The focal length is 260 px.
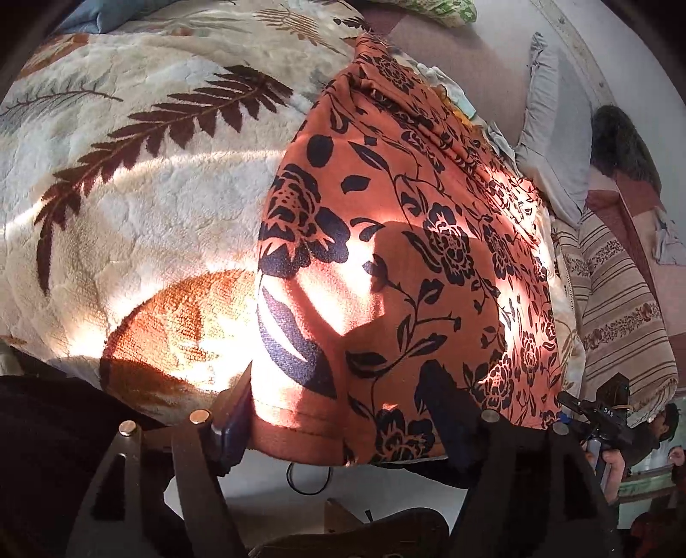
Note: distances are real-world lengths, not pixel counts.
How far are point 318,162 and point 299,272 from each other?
0.076 metres

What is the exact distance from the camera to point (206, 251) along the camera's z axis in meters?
0.108

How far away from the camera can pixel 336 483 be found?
510mm

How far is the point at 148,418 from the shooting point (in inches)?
3.38

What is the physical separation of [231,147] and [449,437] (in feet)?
0.575

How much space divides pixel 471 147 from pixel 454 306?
0.950 feet

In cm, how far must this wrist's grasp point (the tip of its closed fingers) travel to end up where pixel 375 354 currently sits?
1.9

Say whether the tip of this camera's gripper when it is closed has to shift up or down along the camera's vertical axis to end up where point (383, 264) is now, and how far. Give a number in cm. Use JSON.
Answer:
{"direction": "up", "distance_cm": 5.1}

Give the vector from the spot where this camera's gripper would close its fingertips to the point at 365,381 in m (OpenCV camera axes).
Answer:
(0.012, 0.010, 0.002)

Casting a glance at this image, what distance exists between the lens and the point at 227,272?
0.367 ft

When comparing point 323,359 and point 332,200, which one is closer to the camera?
point 323,359

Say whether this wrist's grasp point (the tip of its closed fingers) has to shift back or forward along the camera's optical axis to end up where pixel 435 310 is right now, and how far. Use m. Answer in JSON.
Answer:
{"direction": "forward", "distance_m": 0.040}

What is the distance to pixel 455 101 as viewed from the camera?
0.425 meters

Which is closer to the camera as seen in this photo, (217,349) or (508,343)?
(217,349)

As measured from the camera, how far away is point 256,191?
129 mm

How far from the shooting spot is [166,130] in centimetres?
10.3

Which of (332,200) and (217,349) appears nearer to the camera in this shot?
(217,349)

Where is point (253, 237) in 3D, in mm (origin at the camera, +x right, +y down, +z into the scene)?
(-44, -29, 123)

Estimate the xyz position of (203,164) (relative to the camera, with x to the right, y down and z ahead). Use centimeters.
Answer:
(-7.4, -7.0, 11.3)

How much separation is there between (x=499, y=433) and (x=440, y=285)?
129mm

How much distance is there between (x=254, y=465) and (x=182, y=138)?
0.555 meters

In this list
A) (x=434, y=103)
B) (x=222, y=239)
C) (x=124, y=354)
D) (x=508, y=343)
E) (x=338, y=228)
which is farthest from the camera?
(x=434, y=103)

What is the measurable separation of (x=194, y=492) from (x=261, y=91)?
0.751 ft

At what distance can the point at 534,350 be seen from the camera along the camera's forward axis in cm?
27.6

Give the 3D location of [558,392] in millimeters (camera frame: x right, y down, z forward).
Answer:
(356, 159, 302)

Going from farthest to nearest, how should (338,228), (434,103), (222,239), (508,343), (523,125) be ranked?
(523,125) → (434,103) → (508,343) → (338,228) → (222,239)

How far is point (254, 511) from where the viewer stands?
39.5 cm
